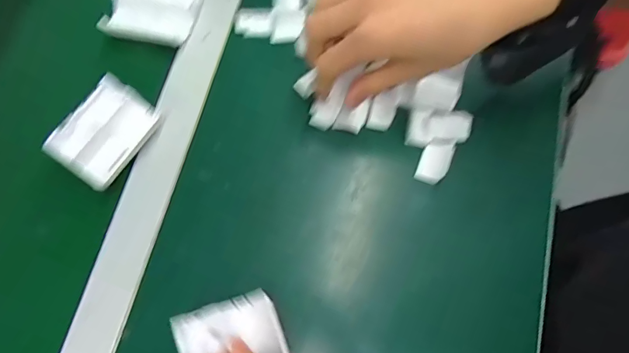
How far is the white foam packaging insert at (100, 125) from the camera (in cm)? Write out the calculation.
Edge pixels: (136, 92), (70, 172)
True size: about 8.9 cm
Size in the image = sqrt((136 - 70)^2 + (172 - 92)^2) = 104 px
Focal length: about 410 px
Depth = focal length * true size / size in the image = 410 * 8.9 / 104 = 35.1 cm
